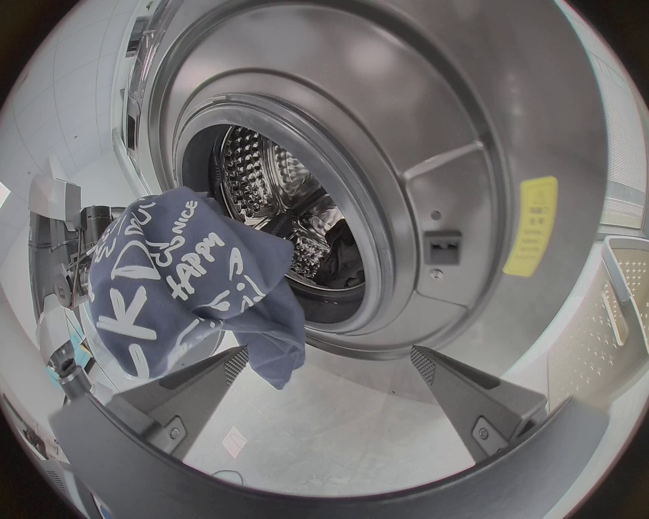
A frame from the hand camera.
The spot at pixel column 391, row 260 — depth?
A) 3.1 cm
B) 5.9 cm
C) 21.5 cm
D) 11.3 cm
D) 11.3 cm
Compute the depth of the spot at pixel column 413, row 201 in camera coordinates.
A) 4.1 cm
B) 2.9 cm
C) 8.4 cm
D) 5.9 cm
C) 8.4 cm
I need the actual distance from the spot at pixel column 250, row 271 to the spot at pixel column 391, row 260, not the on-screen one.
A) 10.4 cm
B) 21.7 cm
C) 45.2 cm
A) 10.4 cm
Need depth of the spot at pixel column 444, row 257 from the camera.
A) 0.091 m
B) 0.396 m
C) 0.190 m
A) 0.091 m
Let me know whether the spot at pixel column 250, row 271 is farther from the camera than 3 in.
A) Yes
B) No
A) Yes
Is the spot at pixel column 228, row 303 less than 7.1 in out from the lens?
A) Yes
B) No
A) Yes
